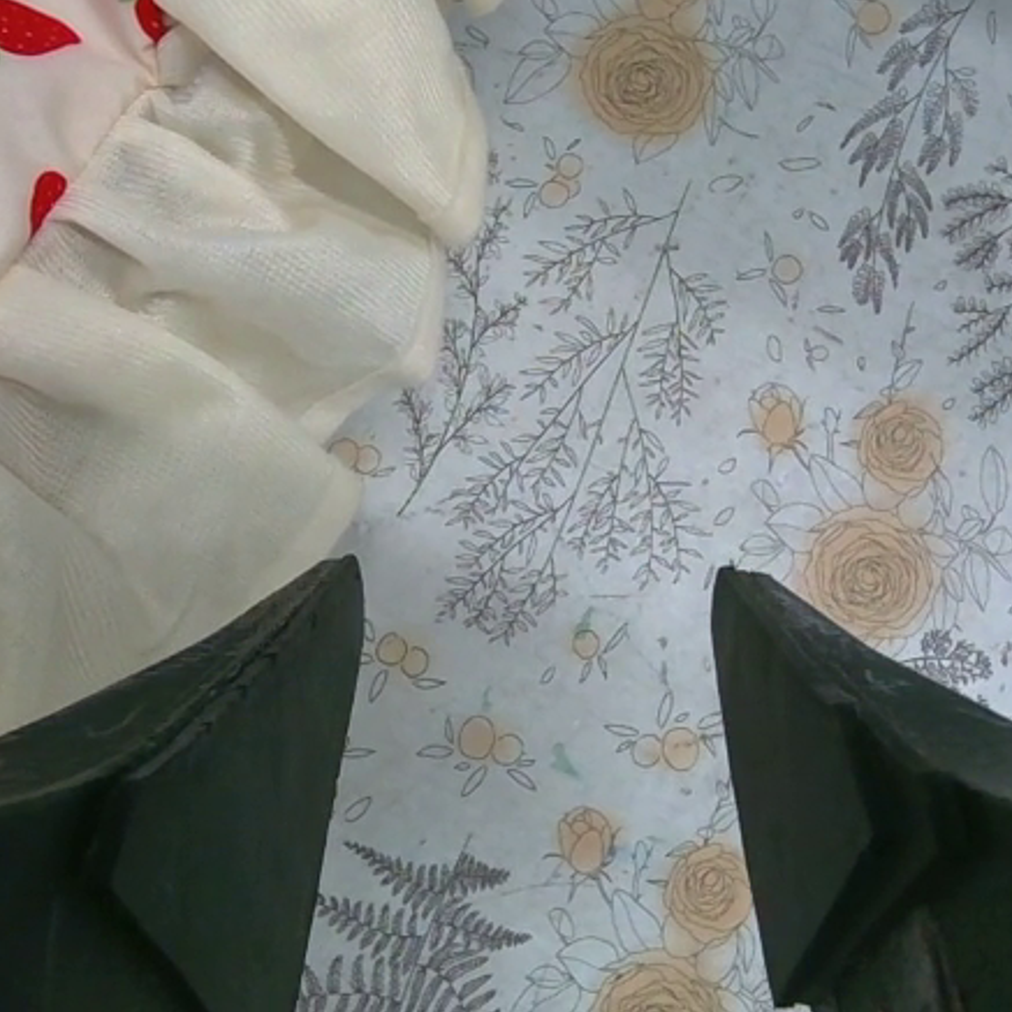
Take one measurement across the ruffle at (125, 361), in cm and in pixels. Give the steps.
Actual span ≈ 8.1 cm
Edges: (3, 278), (351, 515)
Span in pixels = sqrt((351 - 3)^2 + (515 - 278)^2) = 421 px
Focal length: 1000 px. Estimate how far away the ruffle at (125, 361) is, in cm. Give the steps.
Depth = focal length * actual span / span in pixels = 1000 * 8.1 / 421 = 19.2 cm
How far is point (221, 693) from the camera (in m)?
0.093
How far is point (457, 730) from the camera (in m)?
0.299
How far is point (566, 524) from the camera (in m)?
0.305
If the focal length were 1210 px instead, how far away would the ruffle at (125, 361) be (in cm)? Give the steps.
Depth = focal length * actual span / span in pixels = 1210 * 8.1 / 421 = 23.3 cm
